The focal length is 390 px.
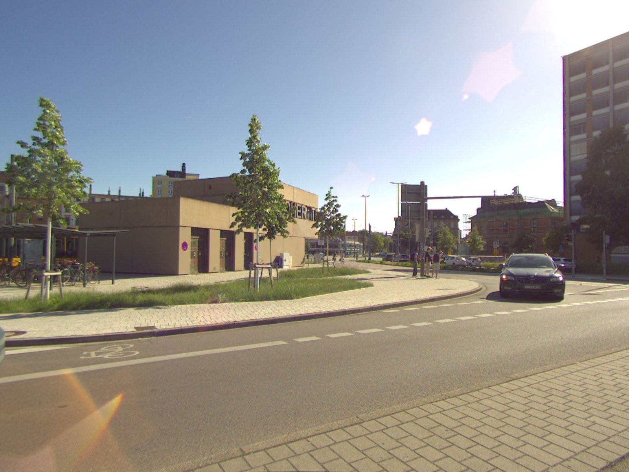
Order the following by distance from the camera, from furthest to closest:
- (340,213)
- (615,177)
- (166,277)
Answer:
1. (615,177)
2. (340,213)
3. (166,277)

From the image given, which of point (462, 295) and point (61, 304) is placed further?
point (462, 295)

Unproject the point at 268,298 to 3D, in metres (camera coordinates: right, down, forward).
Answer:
(-1.39, 1.80, 11.63)

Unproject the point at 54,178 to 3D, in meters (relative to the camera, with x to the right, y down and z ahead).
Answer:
(-7.52, -1.59, 10.96)

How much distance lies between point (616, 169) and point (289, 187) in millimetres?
36971

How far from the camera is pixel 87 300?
417 inches

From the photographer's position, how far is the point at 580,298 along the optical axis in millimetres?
11893

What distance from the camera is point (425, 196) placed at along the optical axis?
26764mm

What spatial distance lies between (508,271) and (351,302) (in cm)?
654

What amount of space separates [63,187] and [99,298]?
344 centimetres

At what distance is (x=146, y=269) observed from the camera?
2377cm

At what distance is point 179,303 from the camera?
10698 millimetres

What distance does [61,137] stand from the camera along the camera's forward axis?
1155 centimetres

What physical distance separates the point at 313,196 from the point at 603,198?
107 feet

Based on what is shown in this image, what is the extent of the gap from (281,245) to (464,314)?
27.2 metres

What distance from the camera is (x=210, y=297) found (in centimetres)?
1163

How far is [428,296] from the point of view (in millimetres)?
12301

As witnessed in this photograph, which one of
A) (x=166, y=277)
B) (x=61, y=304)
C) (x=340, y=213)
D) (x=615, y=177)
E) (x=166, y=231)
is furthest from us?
(x=615, y=177)

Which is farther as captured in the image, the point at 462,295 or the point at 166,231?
the point at 166,231

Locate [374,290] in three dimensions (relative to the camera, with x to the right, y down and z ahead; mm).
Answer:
(2149, 1873, 13945)

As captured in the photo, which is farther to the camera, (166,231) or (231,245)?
(231,245)

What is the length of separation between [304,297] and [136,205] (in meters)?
17.2

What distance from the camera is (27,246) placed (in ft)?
75.1
